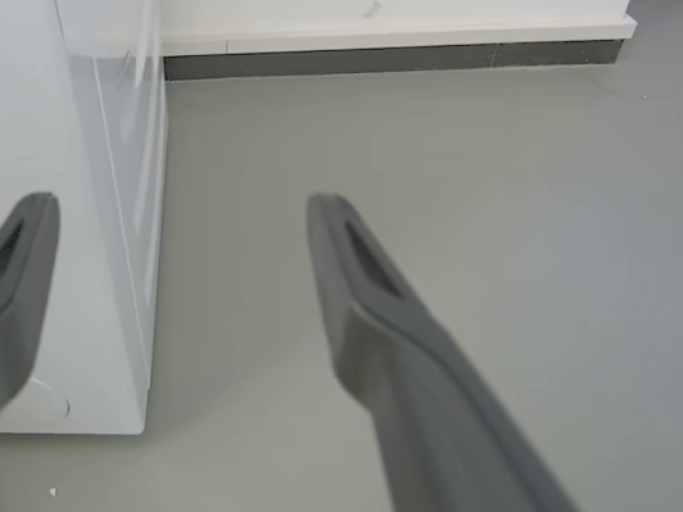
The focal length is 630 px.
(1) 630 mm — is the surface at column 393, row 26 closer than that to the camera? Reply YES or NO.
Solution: NO
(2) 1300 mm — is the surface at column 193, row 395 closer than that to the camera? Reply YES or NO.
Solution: YES
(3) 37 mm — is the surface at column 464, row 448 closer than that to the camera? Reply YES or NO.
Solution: NO
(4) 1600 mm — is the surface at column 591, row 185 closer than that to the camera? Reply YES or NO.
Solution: YES
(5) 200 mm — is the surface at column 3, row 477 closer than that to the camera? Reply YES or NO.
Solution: NO
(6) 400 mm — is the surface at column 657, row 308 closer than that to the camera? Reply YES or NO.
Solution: NO
